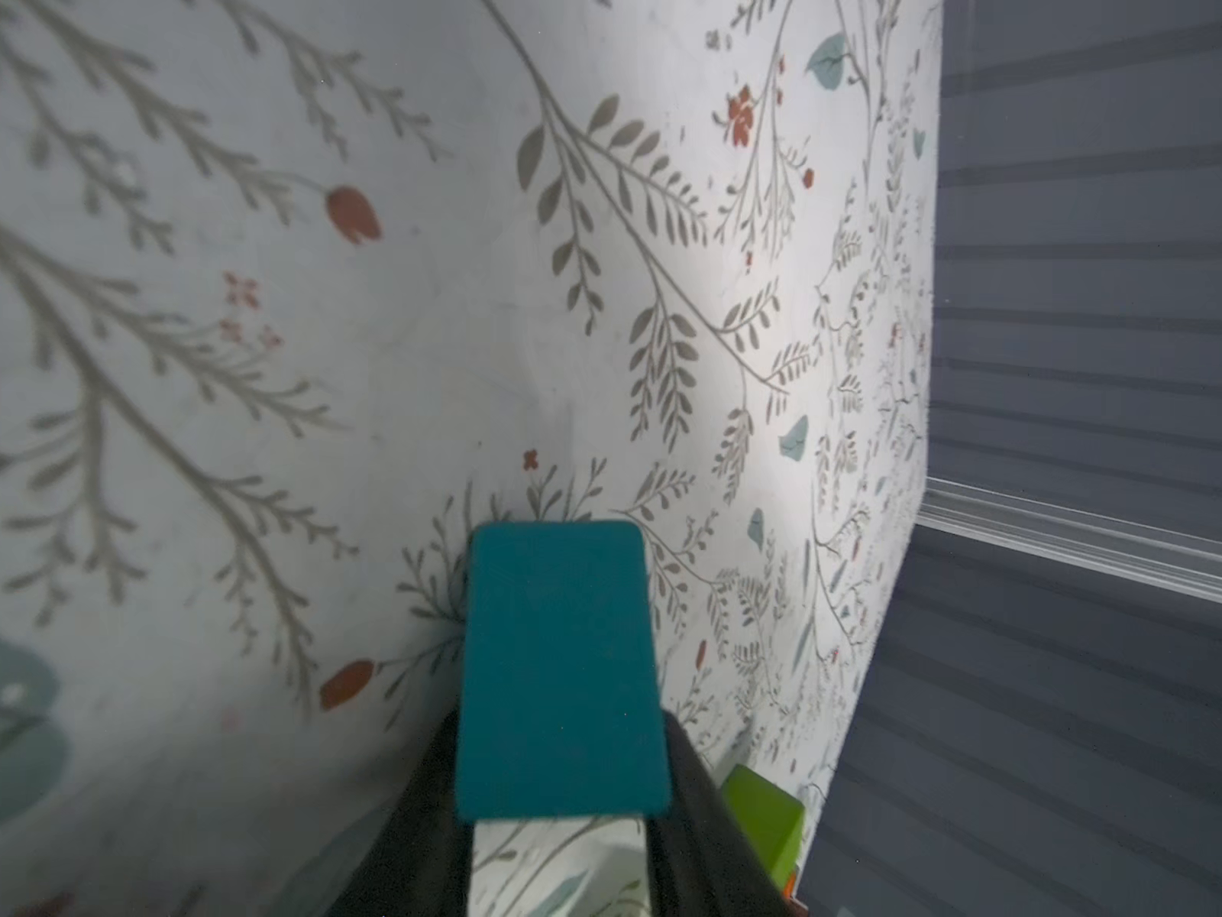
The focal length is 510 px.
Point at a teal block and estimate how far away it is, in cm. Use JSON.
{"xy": [560, 743], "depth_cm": 7.2}
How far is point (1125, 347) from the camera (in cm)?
37.7
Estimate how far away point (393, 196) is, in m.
0.068
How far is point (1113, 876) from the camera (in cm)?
39.2
